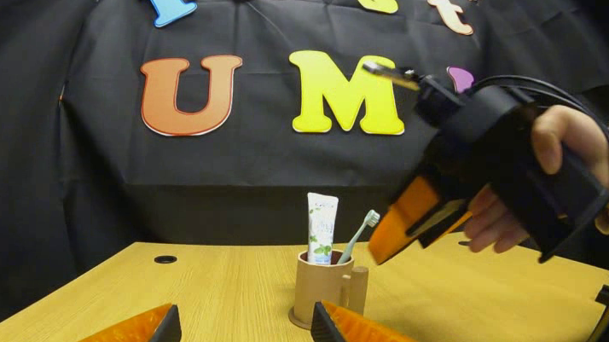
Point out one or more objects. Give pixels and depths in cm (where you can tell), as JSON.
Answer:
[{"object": "tan cup", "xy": [322, 291]}, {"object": "round coaster", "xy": [297, 322], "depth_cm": 34.7}, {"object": "white toothpaste tube", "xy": [321, 227]}, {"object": "pale blue toothbrush", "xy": [357, 233]}]

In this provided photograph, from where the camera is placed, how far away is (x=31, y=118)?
44.3 cm

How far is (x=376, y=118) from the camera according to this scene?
2.736ft

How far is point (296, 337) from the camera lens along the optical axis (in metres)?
0.315

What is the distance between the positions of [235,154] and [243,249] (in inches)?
11.55

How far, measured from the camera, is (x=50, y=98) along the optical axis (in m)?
0.502

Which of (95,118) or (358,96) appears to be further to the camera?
(358,96)

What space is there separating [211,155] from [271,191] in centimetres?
19.4

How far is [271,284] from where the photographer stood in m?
0.492

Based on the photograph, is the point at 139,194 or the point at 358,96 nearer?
the point at 139,194

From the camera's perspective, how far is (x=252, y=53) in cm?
76.3

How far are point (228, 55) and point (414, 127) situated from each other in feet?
2.089

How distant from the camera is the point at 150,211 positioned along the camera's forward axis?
0.639m

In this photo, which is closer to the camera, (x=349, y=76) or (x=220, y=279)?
(x=220, y=279)

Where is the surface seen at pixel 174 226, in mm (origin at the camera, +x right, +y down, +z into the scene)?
(-347, 167, 659)

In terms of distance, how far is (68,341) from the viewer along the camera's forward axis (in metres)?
0.187

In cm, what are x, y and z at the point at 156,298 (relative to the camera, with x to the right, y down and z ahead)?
(-24.9, 25.1, 37.2)

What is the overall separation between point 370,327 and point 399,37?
1.119m
